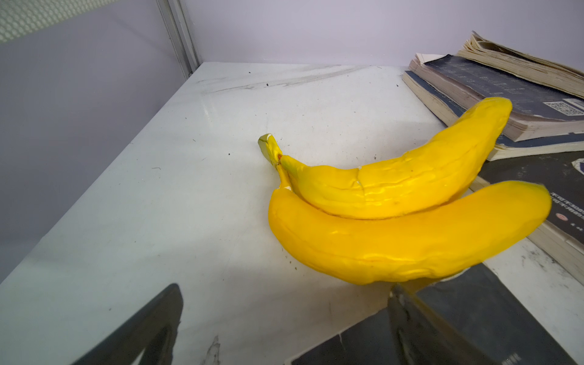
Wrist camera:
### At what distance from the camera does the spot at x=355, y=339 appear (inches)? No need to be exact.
About 4 in.

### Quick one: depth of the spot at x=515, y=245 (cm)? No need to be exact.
About 16 cm.

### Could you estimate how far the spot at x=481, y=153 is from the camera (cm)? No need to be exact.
About 13 cm.

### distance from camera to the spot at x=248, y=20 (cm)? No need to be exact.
About 38 cm.

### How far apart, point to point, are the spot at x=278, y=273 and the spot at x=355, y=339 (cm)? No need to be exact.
About 6 cm.

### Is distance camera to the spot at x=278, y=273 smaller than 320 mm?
Yes.

